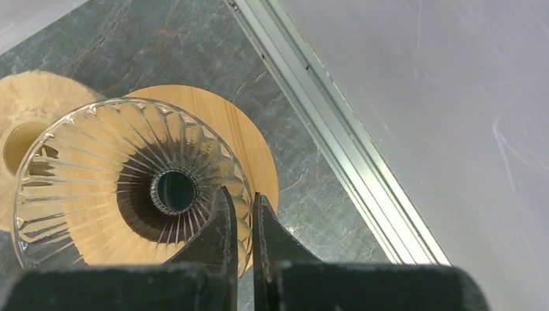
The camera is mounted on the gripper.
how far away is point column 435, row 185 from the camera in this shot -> It's about 30.7 centimetres away.
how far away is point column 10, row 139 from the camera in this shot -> It's about 21.6 centimetres away.
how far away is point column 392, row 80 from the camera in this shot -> It's about 27.4 centimetres away.
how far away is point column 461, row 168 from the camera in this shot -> It's about 25.5 centimetres away.
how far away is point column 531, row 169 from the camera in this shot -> It's about 19.3 centimetres away.
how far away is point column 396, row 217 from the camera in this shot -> It's about 35.8 centimetres away.
